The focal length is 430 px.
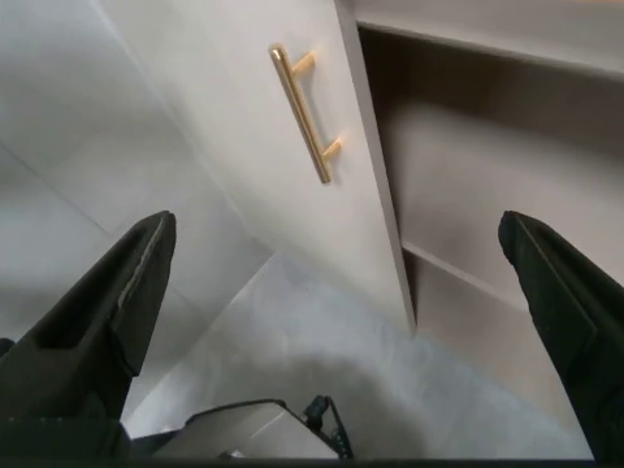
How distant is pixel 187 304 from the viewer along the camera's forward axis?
942mm

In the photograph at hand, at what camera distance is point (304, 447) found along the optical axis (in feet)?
1.91

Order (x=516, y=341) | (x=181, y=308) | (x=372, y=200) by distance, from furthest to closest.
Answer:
(x=181, y=308) → (x=516, y=341) → (x=372, y=200)

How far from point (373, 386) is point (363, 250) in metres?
0.39

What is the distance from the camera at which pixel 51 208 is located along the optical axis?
63.9cm

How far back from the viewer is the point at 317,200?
0.56m

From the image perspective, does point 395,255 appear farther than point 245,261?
No

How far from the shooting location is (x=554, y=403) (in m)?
0.61

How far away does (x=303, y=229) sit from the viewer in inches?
27.72

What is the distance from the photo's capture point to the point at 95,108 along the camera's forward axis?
62.3 cm

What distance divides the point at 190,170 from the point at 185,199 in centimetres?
5.7

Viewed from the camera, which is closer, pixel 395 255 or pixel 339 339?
pixel 395 255

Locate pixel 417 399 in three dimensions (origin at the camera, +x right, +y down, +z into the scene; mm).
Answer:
(201, 315, 809)

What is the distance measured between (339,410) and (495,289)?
503mm

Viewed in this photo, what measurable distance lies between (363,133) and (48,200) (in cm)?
51.6

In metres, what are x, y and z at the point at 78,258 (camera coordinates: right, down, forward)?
(-0.388, 0.040, 0.705)

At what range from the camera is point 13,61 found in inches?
20.52

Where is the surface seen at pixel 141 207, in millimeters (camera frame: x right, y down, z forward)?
(-301, -47, 749)

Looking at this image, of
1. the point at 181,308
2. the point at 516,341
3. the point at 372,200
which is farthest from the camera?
the point at 181,308

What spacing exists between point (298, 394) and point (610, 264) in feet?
2.07

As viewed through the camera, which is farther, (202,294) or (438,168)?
(202,294)

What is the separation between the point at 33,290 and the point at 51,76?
33.5cm

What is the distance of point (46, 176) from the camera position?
0.61 metres
